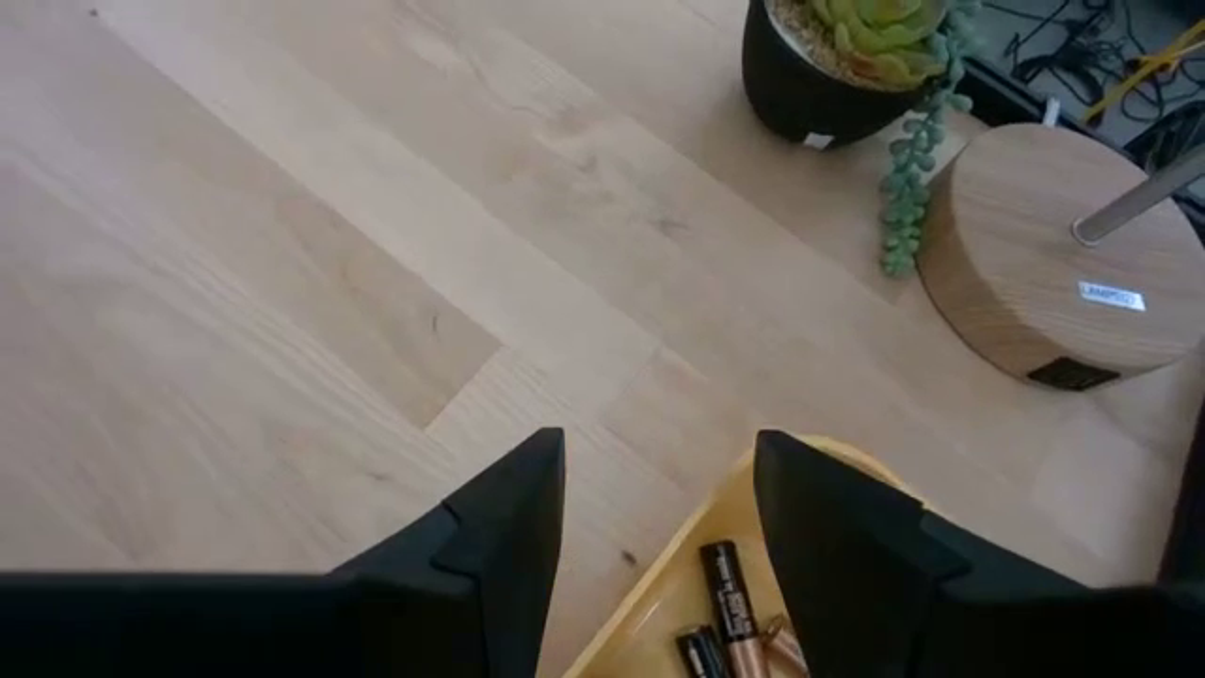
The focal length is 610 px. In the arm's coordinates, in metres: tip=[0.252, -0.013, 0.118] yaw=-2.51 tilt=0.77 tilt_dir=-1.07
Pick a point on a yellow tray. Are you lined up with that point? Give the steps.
Yellow tray: pixel (731, 520)
Spot straight below the gripper: (590, 526)
Offset right in the image: about 0.054 m
Offset up in the image: about 0.003 m
Image right, in the arm's axes = (cos(yaw), sin(yaw)) = (cos(-2.51), sin(-2.51)) = (-0.807, -0.590)
Image up, in the arm's axes = (-sin(yaw), cos(yaw)) = (0.590, -0.807)
Move = offset right * image right + offset up * image up = 0.054 * (-0.807, -0.590) + 0.003 * (0.590, -0.807) = (-0.042, -0.034) m
Goal = tip + move = (0.252, -0.013) + (-0.042, -0.034) = (0.210, -0.047) m
Length of the move = sqrt((-0.042)^2 + (-0.034)^2) = 0.054 m
Lined up (within 0.02 m)? 0.054 >= 0.02, so no
